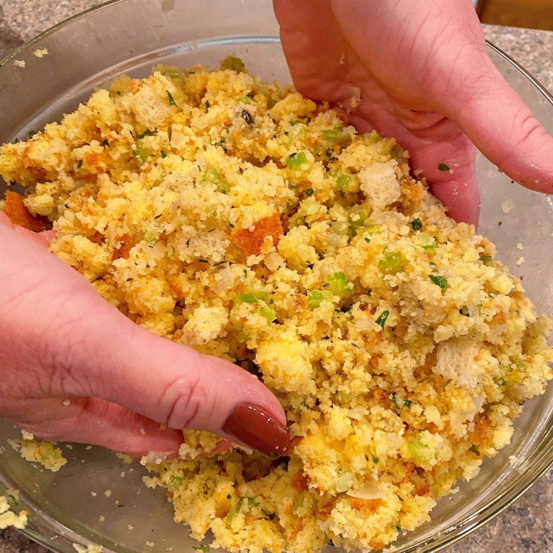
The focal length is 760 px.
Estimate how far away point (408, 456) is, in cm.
20.2
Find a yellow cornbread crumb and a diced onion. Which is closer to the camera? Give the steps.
Yellow cornbread crumb: at (43, 454), depth ≈ 22.2 cm
Diced onion: at (366, 491), depth ≈ 20.0 cm
Comparison: 20.0 < 22.2
Answer: diced onion
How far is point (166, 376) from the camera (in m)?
0.178
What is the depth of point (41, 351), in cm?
17.5
